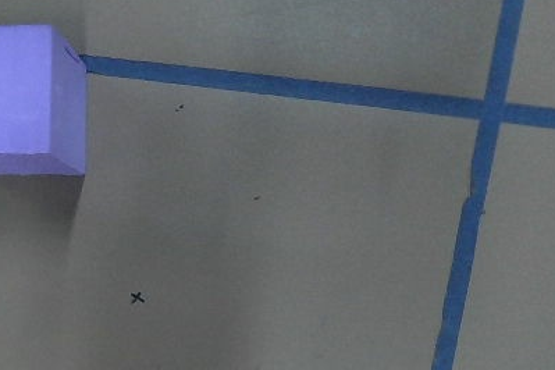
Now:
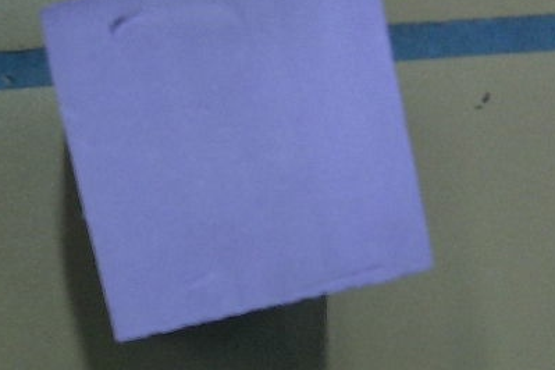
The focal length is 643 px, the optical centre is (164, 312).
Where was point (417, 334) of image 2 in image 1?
[120, 215]
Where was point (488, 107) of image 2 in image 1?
[181, 111]
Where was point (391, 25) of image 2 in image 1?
[142, 62]
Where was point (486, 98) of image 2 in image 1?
[181, 106]
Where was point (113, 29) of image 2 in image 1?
out of view
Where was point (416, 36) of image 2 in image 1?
[158, 70]
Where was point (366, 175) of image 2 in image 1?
[31, 112]
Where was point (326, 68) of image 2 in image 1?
[25, 69]
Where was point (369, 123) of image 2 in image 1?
[36, 92]
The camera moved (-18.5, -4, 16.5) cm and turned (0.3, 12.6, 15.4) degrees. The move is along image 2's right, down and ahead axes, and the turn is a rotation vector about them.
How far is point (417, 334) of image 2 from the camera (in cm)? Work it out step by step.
Match in image 1: (120, 215)
Lens distortion: small
With the camera's turn undone = (120, 215) rotated by (-0.3, -12.6, -15.4) degrees = (-50, 249)
Disparity in x = -50 - 417 = -467 px
Pixels from centre = -50 - 164 = -214 px
Depth = (focal length * move right - pixels from centre * move ahead) / disparity = (643 * (-18.5) - (-214) * 16.5) / (-467) = (-11895.5 - (-3531)) / (-467) = -8364.5 / (-467) = 17.9 cm
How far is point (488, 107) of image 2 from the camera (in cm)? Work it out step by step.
Match in image 1: (181, 111)
Lens distortion: small
With the camera's turn undone = (181, 111) rotated by (-0.3, -12.6, -15.4) degrees = (-16, 131)
Disparity in x = -16 - 488 = -504 px
Pixels from centre = -16 - 164 = -180 px
Depth = (focal length * move right - pixels from centre * move ahead) / disparity = (643 * (-18.5) - (-180) * 16.5) / (-504) = (-11895.5 - (-2970)) / (-504) = -8925.5 / (-504) = 17.7 cm
